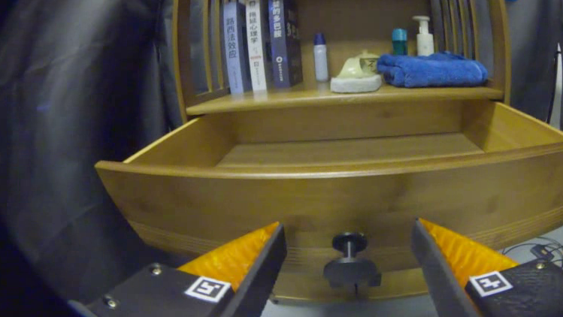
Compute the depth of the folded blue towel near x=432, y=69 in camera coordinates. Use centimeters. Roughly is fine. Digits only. 31
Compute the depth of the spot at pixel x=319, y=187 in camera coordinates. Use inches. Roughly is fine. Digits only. 6
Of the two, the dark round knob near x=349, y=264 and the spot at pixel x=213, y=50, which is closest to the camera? dark round knob near x=349, y=264
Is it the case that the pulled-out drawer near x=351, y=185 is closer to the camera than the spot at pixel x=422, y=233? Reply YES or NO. NO
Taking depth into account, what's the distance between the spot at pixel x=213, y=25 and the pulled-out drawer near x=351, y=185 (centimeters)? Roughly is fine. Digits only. 50
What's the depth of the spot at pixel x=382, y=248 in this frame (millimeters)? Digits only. 166
